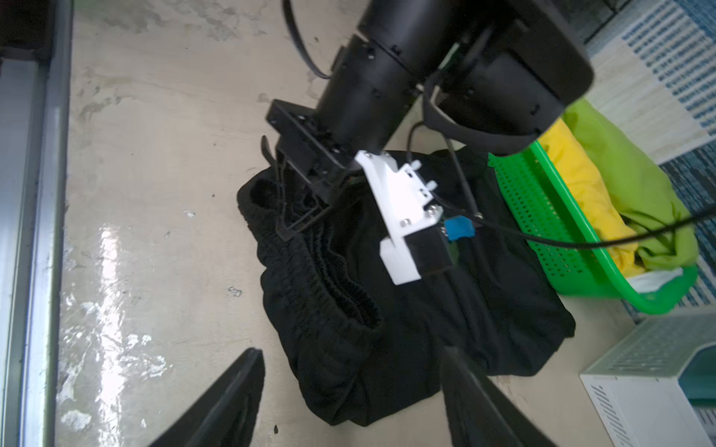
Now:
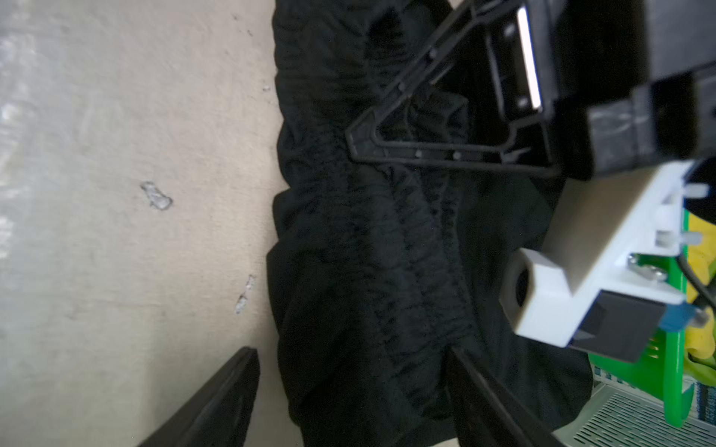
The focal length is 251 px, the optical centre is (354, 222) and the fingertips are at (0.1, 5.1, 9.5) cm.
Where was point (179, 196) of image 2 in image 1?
[243, 288]
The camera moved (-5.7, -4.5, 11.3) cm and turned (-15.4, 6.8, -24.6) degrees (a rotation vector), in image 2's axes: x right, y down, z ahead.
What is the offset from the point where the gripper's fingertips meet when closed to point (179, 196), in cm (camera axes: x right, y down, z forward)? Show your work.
Match in image 1: (243, 288)
Lens distortion: small, but non-square pixels can throw off triangulation
Estimated depth ≈ 9.9 cm
Right of the camera = (x − centre x) × depth ÷ focal length = (179 − 354) × 9.9 ÷ 251 = -6.9 cm
Down from the camera = (y − centre y) × depth ÷ focal length = (196 − 222) × 9.9 ÷ 251 = -1.0 cm
Offset = (right, down, depth) − fingertips = (-6.9, -1.0, 9.9) − (0.1, 5.1, 9.5) = (-7.0, -6.1, 0.4) cm
Between the fingers? no
